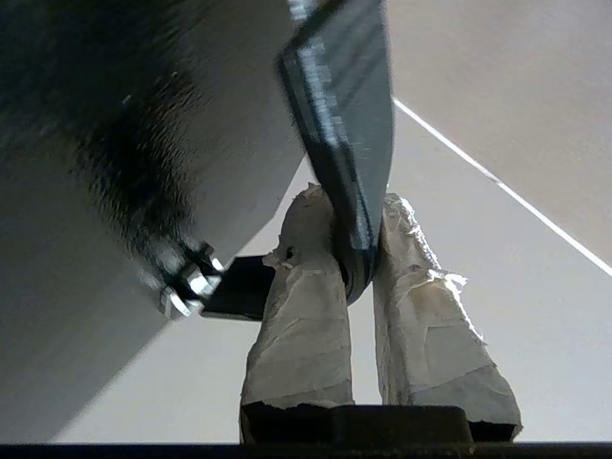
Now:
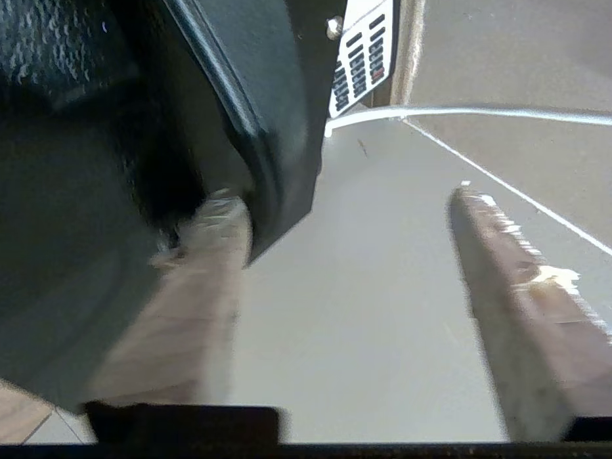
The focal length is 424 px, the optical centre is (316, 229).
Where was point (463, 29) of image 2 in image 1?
out of view
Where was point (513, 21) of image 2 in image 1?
out of view
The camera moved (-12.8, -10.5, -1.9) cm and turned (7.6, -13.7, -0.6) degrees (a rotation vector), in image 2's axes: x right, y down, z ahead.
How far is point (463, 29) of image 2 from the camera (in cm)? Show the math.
Match in image 1: out of view, so can't triangulate
Estimated depth ≈ 37.6 cm
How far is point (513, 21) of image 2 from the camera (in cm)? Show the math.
Match in image 1: out of view, so can't triangulate
Estimated depth ≈ 33.3 cm
